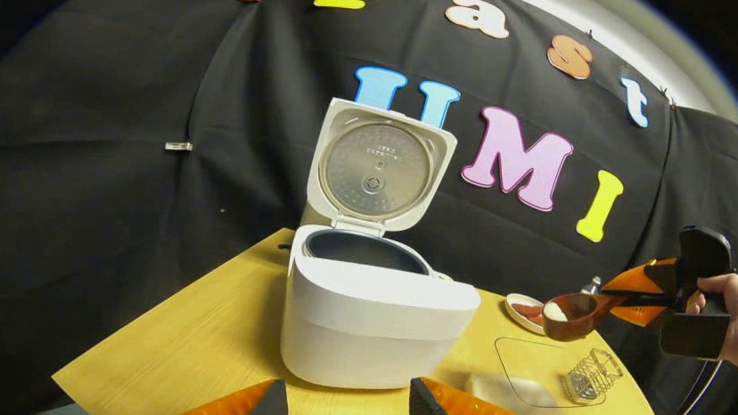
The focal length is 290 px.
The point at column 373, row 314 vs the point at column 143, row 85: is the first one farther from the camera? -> No
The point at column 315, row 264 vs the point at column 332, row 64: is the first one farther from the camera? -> No
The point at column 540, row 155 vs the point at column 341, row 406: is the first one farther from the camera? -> Yes
